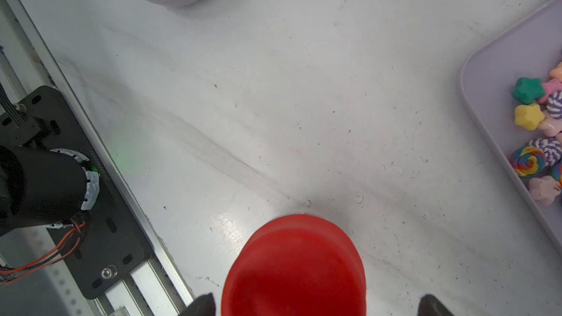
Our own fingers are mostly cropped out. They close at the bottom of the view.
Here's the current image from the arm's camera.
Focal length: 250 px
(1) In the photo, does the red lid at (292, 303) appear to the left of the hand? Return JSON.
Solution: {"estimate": true}
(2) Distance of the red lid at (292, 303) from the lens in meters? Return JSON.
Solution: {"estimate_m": 0.106}
